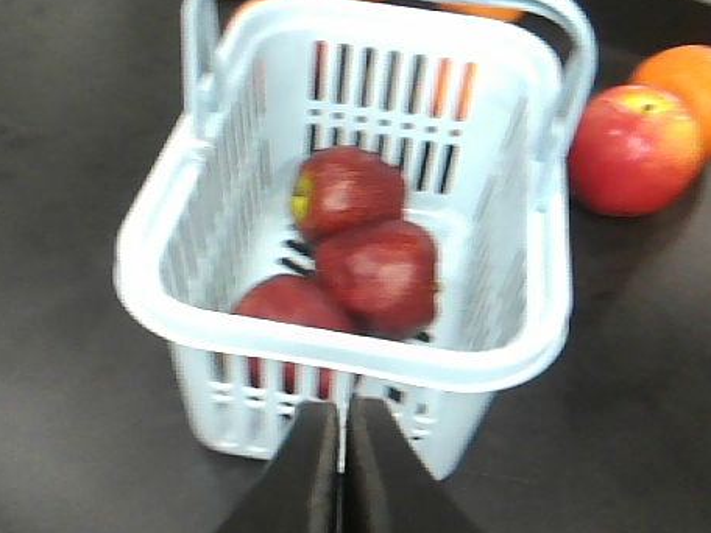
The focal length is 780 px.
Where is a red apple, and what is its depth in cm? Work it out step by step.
Pixel: (638, 155)
Opposite edges: (617, 214), (658, 91)
Size in pixels = sqrt((658 - 617)^2 + (214 - 91)^2) = 130 px
Actual size: about 9.1 cm
Distance from the camera = focal length * actual size / size in pixels = 780 * 9.1 / 130 = 54.6 cm
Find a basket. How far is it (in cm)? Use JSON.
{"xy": [468, 102], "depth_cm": 51.0}
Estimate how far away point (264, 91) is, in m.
0.50
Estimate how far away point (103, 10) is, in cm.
76.1
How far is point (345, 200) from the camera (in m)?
0.49
